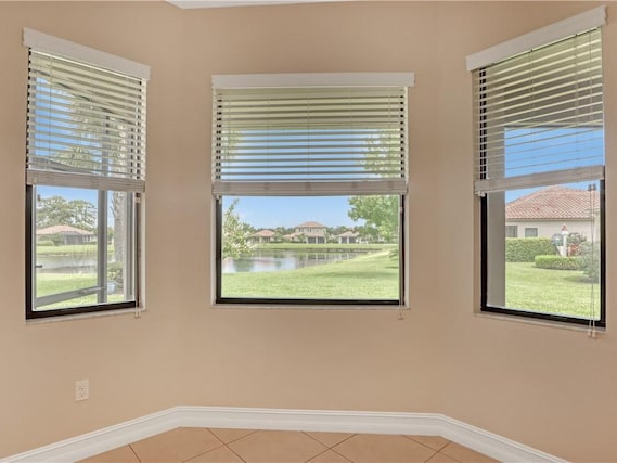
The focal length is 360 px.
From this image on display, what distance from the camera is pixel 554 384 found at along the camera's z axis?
71.9 inches

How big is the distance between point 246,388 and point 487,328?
148 cm

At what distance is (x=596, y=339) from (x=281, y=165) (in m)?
1.87

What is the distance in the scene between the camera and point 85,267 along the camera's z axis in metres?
2.06

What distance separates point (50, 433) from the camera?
186 centimetres

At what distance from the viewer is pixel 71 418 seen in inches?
75.5

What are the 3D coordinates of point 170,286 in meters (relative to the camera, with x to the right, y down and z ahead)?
(-0.87, 0.35, 2.23)

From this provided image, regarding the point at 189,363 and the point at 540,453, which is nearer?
the point at 540,453

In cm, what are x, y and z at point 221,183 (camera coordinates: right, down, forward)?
(-56, -30, 227)

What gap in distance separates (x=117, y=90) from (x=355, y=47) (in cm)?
146

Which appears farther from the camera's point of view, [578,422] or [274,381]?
[274,381]

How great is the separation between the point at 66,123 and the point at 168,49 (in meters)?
0.77

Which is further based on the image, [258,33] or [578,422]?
[258,33]

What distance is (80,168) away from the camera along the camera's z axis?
1.98 meters

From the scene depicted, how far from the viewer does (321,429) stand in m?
2.21

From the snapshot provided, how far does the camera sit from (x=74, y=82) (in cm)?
196

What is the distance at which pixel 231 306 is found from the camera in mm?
2269

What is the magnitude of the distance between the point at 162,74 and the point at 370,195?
4.94 ft

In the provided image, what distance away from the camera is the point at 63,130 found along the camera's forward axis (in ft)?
6.30

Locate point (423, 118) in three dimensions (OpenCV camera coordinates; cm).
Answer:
(70, -69, 221)

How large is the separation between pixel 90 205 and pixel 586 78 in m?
2.70
